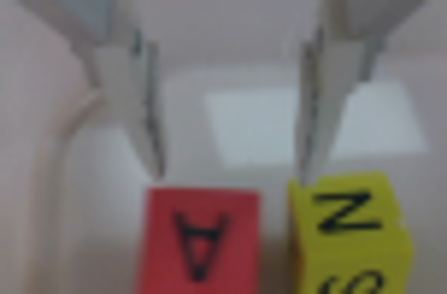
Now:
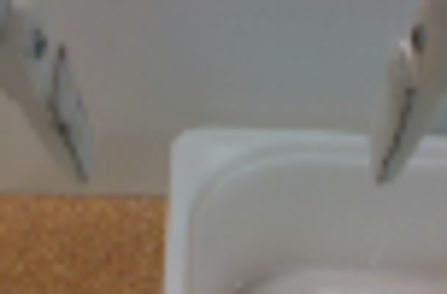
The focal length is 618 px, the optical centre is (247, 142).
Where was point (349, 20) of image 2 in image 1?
out of view
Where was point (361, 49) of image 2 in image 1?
out of view
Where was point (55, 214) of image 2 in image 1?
out of view
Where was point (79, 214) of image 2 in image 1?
out of view
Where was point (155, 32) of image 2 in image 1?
out of view
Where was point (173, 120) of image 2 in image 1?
out of view
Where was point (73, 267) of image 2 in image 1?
out of view
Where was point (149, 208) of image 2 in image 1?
out of view
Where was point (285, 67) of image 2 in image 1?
out of view
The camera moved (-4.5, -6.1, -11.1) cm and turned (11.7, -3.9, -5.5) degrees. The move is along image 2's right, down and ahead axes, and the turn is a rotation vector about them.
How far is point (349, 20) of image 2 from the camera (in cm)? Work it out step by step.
In image 1: out of view, so can't triangulate
Estimated depth: about 42.9 cm
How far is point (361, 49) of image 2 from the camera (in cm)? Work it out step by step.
In image 1: out of view, so can't triangulate
Estimated depth: about 44.2 cm
